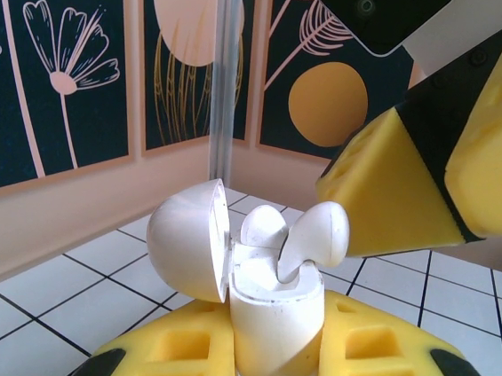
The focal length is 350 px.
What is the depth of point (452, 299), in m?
0.522
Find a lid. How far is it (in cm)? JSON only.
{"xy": [189, 225], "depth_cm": 7.2}
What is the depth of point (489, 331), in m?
0.465
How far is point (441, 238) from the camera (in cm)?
12.0
